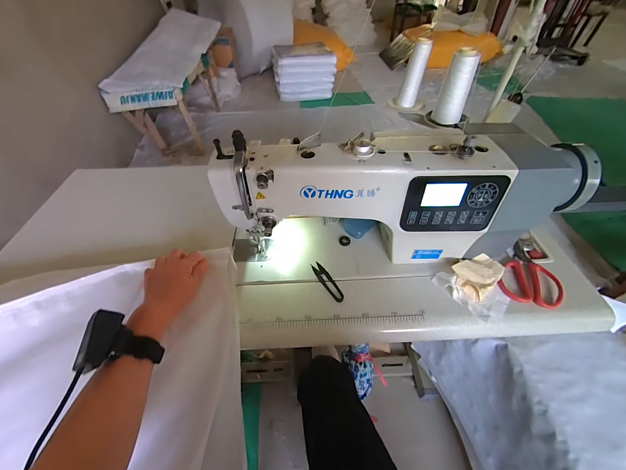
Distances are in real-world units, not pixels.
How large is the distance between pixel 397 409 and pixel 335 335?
0.811 m

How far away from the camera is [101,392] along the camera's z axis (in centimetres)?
30.7

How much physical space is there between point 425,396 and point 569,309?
28.72 inches

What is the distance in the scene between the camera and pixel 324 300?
49.7cm

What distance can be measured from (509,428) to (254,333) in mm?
665

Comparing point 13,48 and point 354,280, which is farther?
point 13,48

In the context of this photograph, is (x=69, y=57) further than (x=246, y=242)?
Yes

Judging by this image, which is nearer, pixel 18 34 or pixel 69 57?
pixel 18 34

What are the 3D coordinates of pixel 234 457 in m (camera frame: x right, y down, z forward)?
(-0.104, 0.294, 0.355)

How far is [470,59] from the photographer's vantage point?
637 millimetres

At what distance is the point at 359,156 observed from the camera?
16.06 inches

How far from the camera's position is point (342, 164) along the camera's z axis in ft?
1.307

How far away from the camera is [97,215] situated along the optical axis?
0.796 meters

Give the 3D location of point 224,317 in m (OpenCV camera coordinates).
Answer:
(-0.159, 0.147, 0.478)

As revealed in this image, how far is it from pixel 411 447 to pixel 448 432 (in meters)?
0.145

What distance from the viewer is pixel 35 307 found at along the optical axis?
0.435 meters

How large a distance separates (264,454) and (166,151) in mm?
2141

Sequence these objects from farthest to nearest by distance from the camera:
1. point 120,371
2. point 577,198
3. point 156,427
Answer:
point 577,198 > point 156,427 > point 120,371

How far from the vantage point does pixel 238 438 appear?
1.201 feet

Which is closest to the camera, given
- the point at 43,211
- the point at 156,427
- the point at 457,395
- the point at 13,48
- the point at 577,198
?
the point at 156,427

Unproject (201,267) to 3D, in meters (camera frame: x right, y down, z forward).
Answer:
(-0.221, 0.065, 0.531)

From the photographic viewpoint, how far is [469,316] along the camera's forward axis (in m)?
0.477

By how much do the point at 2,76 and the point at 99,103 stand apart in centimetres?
59.0
